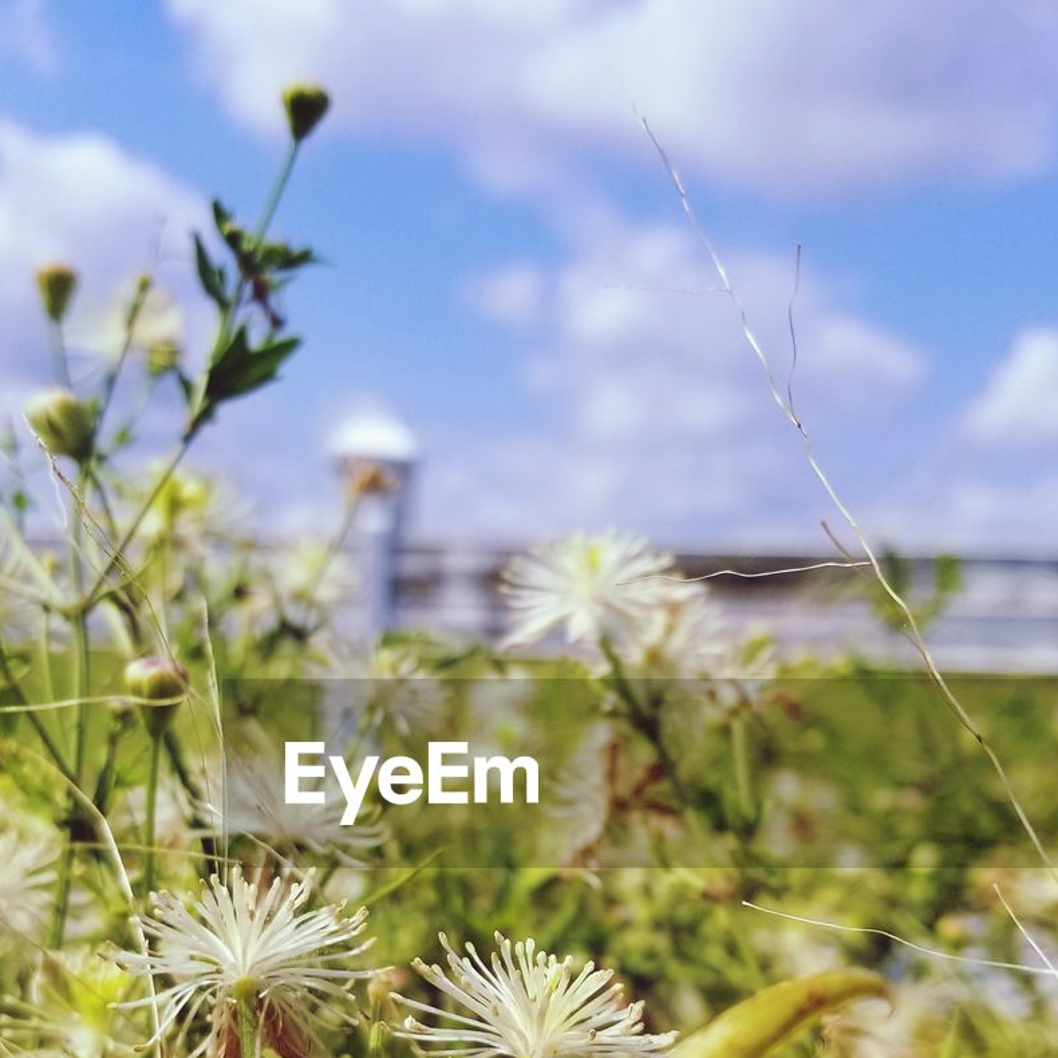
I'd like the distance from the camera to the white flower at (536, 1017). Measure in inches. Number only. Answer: 8.6
